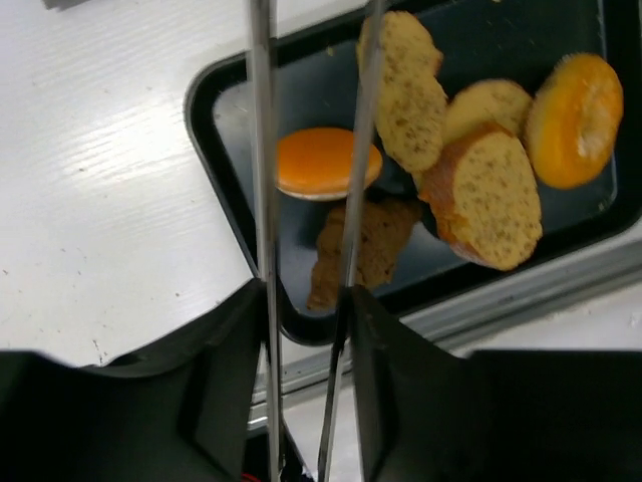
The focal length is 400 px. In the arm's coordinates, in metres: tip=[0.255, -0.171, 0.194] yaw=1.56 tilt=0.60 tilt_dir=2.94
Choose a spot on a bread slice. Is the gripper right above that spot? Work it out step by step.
Bread slice: pixel (479, 190)
Where the gripper would land: (287, 201)
Error right in the image: about 0.139 m
Error up in the image: about 0.014 m
Image right, in the arm's axes = (cos(yaw), sin(yaw)) = (cos(1.56), sin(1.56)) = (0.011, 1.000)
Image up, in the arm's axes = (-sin(yaw), cos(yaw)) = (-1.000, 0.011)
Move = error right * image right + error up * image up = 0.139 * (0.011, 1.000) + 0.014 * (-1.000, 0.011) = (-0.012, 0.139) m
Goal = tip + move = (0.255, -0.171) + (-0.012, 0.139) = (0.243, -0.032) m
Length of the move = sqrt((-0.012)^2 + 0.139^2) = 0.140 m
Lined up (within 0.02 m)? 0.140 >= 0.02, so no
